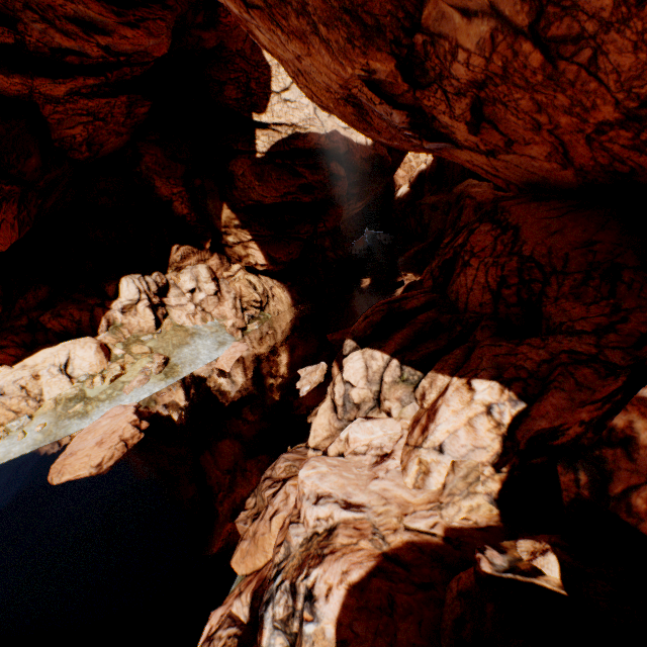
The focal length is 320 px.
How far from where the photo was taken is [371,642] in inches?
167

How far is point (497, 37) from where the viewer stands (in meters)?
6.23

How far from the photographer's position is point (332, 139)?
27891mm

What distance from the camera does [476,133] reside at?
381 inches

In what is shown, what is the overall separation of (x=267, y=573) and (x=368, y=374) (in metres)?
6.13

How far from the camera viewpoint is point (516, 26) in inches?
226

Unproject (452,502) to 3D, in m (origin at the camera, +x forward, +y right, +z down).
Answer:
(6.22, 2.48, 3.45)

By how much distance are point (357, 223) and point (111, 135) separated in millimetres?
42234

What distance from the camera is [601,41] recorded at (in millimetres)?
4965

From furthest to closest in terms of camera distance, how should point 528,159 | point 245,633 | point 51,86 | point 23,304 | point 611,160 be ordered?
point 23,304 → point 51,86 → point 528,159 → point 245,633 → point 611,160

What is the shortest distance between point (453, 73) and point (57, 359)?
83.8 feet

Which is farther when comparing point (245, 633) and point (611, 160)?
point (245, 633)

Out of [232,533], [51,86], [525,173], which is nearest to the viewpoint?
[525,173]

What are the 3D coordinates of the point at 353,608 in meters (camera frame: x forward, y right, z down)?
(4.66, 0.43, 4.10)

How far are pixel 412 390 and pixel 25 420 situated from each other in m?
22.5

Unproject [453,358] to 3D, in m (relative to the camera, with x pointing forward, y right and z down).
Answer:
(8.64, 3.47, 0.93)

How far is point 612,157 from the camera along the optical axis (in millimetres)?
7230

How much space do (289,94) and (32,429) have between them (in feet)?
97.4

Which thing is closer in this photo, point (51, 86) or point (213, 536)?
point (213, 536)

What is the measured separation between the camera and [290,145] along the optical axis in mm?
26500

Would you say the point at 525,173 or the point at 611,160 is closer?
the point at 611,160

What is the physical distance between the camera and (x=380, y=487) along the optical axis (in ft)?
23.5

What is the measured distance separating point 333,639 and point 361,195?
3669cm
